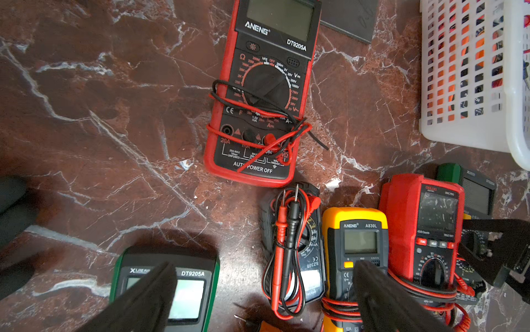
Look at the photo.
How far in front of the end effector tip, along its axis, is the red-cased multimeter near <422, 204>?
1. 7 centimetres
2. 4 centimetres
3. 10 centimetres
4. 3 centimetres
3
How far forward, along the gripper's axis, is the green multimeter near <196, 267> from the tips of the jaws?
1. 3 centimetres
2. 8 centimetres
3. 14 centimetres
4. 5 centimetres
4
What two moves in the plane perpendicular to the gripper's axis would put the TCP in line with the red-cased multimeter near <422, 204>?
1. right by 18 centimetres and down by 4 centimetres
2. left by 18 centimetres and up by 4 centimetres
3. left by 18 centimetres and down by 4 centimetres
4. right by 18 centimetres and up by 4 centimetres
1
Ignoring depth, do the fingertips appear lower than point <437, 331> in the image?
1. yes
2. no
2
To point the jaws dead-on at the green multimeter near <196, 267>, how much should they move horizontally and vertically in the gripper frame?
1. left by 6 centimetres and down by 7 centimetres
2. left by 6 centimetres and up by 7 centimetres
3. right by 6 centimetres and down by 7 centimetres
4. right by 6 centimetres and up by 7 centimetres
1
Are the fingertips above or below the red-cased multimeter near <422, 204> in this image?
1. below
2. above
1
